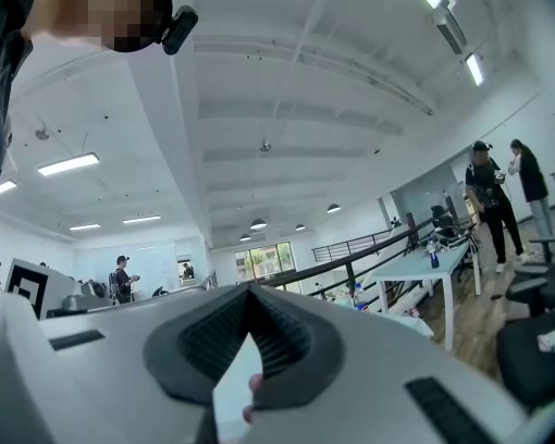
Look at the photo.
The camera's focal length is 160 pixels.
Euclidean the surface at (204, 162)–the surface at (397, 142): 19 feet.
the surface at (268, 194) distance from lens: 20 feet.
sensor-to-surface at (212, 61) distance: 5 feet.
the surface at (190, 241)/the surface at (148, 176) farther from lens: The surface at (190, 241).
